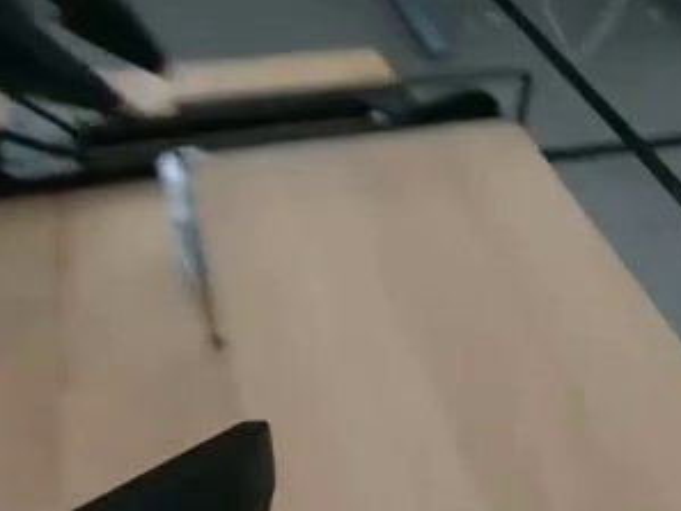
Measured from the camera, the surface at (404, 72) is 97 inches away.
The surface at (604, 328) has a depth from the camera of 13 inches.
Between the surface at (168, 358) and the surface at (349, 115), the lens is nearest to the surface at (168, 358).
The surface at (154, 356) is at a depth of 20 inches.
